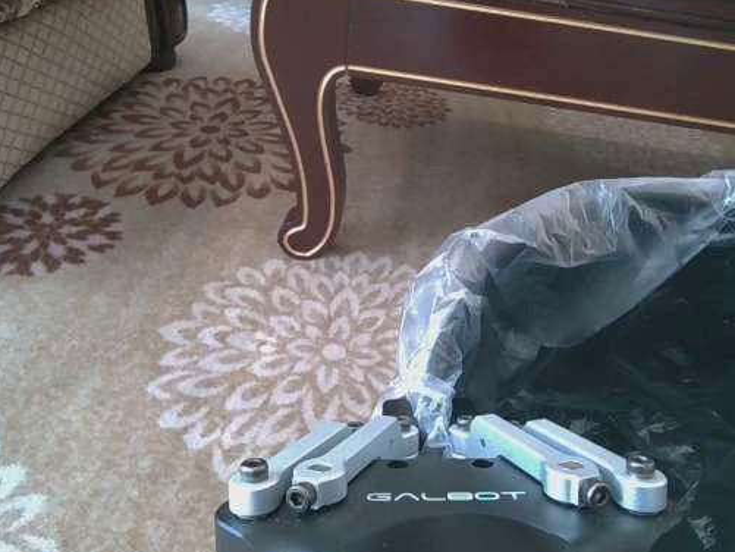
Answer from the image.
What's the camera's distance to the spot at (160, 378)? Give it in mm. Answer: 721 mm.
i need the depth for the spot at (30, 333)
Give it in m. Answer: 0.756 m.
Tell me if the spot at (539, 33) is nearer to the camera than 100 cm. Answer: Yes.
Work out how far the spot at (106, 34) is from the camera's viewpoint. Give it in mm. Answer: 1139 mm.
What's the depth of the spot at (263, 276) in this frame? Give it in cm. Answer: 88.1 cm.
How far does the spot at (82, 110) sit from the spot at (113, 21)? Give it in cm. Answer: 19.7 cm.
